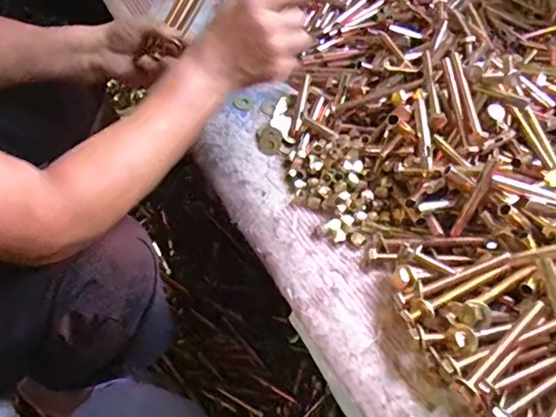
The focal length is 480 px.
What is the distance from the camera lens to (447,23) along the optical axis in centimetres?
59.1

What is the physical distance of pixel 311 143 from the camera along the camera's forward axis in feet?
1.77

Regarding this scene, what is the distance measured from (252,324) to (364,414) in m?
0.43

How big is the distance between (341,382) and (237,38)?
32.1 centimetres

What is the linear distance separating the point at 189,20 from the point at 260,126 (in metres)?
0.15

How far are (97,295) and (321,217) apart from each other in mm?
232

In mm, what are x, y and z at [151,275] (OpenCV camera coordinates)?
(-131, 69, 500)

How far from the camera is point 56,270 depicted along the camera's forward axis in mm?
442

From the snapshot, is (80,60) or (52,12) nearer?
(80,60)

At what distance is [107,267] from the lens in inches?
17.69

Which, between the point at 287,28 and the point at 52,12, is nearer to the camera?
the point at 287,28

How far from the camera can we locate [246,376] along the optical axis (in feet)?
2.61

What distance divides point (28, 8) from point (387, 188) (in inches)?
34.50

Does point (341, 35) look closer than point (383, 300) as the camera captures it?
No

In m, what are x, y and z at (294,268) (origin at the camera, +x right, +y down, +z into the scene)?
(0.016, 0.058, 0.469)

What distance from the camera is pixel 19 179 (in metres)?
0.37

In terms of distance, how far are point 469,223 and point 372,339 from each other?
15.2 cm

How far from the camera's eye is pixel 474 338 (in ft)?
1.25

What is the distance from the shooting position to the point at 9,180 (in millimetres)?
363

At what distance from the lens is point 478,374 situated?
1.182ft

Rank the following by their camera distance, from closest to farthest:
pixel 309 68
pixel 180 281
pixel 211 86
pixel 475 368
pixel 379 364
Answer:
pixel 475 368
pixel 379 364
pixel 211 86
pixel 309 68
pixel 180 281

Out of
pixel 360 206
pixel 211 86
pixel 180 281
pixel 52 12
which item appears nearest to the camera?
pixel 211 86

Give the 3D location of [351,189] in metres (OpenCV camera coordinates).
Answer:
(0.077, -0.020, 0.509)
